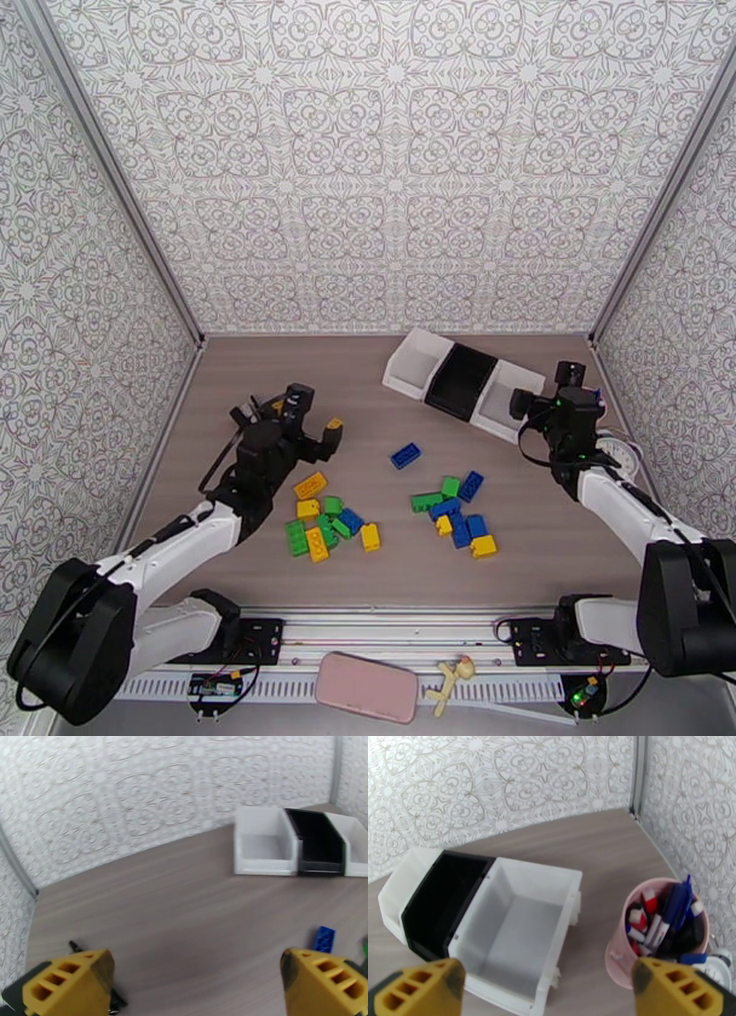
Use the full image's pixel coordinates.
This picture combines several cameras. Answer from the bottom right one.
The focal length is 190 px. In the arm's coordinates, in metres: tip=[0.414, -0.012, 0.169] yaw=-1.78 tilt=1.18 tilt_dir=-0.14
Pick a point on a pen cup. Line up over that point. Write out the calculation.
Pen cup: pixel (662, 930)
Spot straight below the gripper: (572, 994)
Gap right in the image ≈ 0.097 m
Gap up in the image ≈ 0.042 m
Image right, in the arm's axes = (cos(yaw), sin(yaw)) = (cos(-1.78), sin(-1.78)) = (-0.208, -0.978)
Image up, in the arm's axes = (-sin(yaw), cos(yaw)) = (0.978, -0.208)
Move = gap right * image right + gap up * image up = 0.097 * (-0.208, -0.978) + 0.042 * (0.978, -0.208) = (0.021, -0.104) m
Target = tip + move = (0.414, -0.012) + (0.021, -0.104) = (0.435, -0.116) m
Distance to move = sqrt(0.021^2 + (-0.104)^2) = 0.106 m
Lined up before moving (within 0.02 m)? 0.106 >= 0.02, so no
